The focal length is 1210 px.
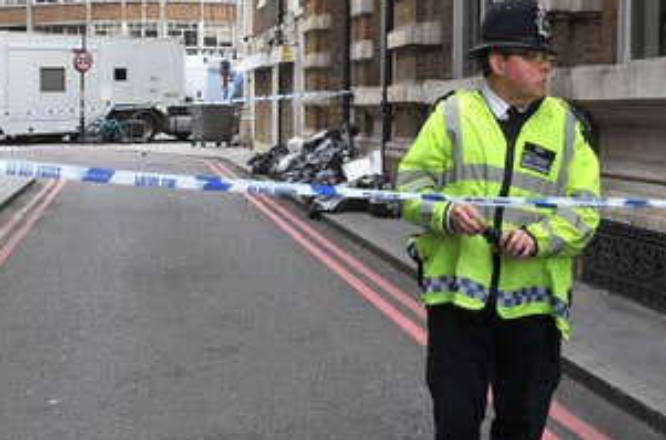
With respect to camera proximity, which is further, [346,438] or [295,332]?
[295,332]

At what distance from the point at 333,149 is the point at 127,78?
2611 centimetres

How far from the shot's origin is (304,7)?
26236mm

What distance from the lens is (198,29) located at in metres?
73.8

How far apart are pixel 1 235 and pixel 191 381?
26.8 feet

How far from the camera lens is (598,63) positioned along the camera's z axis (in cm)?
1054

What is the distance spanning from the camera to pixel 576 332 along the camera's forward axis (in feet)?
27.0

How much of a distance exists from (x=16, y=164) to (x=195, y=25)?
68.2m

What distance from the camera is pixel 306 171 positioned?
19.4 m

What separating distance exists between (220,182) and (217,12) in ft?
228

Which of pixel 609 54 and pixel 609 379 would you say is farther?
pixel 609 54

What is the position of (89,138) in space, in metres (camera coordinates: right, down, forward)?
(-8.69, -2.91, 42.67)

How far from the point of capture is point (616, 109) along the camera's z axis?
995 centimetres

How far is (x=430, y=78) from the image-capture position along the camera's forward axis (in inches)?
647

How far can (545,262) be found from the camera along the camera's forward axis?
4244 mm

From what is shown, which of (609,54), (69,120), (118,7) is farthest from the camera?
(118,7)

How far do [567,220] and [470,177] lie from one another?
0.35m

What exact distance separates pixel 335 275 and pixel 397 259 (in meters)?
0.76

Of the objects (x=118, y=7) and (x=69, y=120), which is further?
(x=118, y=7)

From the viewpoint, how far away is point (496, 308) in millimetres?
4213

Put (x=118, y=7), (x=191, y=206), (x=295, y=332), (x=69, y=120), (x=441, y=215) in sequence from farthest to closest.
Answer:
(x=118, y=7) > (x=69, y=120) > (x=191, y=206) > (x=295, y=332) > (x=441, y=215)

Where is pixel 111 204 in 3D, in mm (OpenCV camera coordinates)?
(-3481, -240, 18874)

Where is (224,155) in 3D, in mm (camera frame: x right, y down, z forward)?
(-3003, -1776, 33354)
